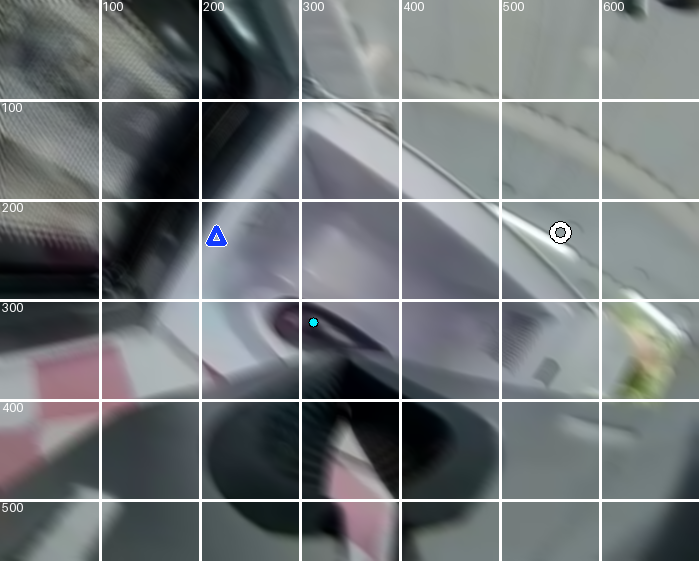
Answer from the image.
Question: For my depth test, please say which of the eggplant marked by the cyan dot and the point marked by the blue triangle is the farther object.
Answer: eggplant marked by the cyan dot

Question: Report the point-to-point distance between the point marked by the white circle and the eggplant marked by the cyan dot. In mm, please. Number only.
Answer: 3996

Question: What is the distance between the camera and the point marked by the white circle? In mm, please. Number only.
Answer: 2742

